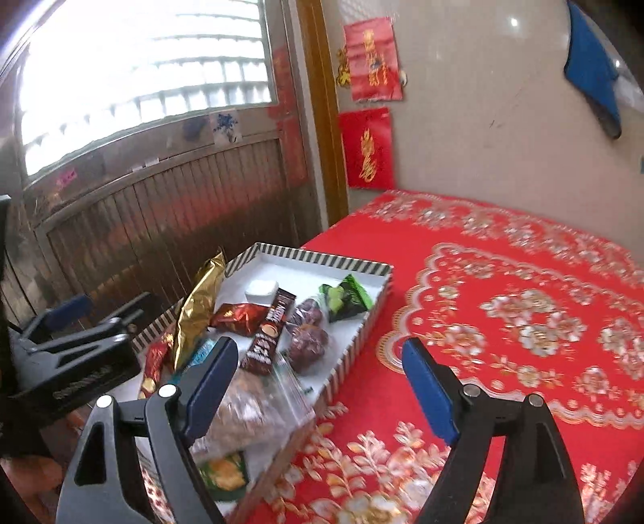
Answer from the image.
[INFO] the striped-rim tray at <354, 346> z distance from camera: 21.3 cm
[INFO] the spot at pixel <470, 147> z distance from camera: 50.5 cm
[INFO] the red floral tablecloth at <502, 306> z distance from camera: 24.8 cm
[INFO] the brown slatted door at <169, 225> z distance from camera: 42.4 cm
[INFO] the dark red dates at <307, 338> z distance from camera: 20.9 cm
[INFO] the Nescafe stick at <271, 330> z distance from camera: 23.4 cm
